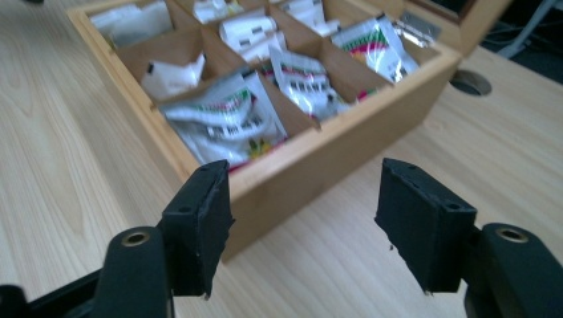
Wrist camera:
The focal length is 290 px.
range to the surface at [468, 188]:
24.0 cm
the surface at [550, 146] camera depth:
27.4 cm
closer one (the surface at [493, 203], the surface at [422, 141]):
The surface at [493, 203]
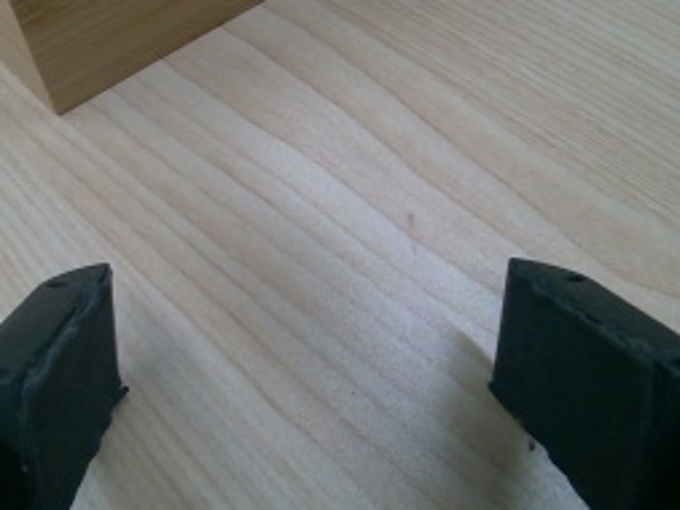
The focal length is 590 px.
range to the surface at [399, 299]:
11.5 cm
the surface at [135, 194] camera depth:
12.0 cm
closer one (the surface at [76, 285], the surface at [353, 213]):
The surface at [76, 285]
